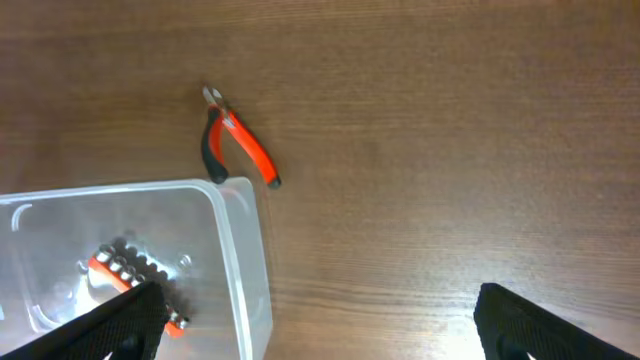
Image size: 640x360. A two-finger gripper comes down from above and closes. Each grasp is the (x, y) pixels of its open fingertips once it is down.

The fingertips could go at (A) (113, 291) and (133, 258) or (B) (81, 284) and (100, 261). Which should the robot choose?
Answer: A

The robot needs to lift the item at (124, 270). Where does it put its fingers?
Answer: [[107, 284], [126, 253]]

